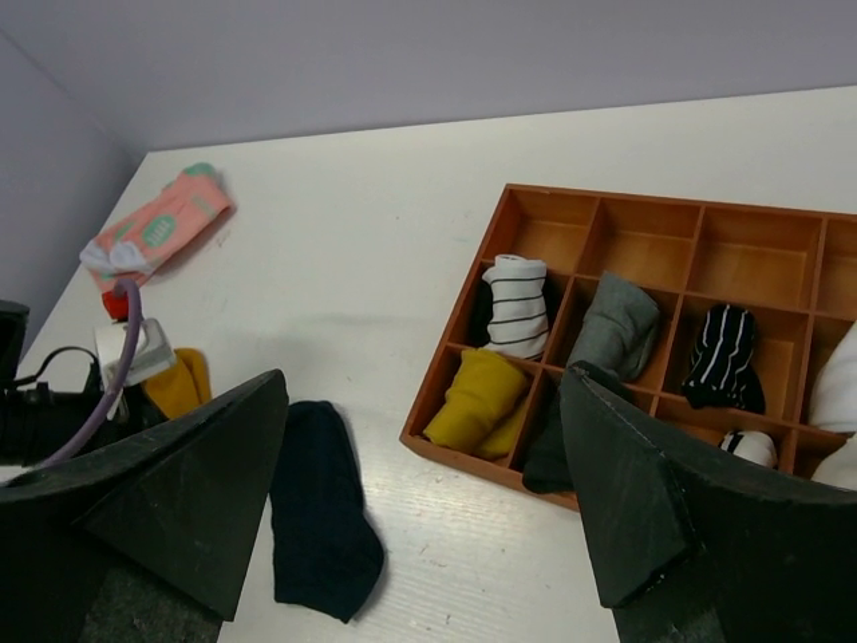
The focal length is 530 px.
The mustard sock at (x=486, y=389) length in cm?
approx. 8.0 centimetres
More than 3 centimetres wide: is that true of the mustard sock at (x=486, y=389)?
yes
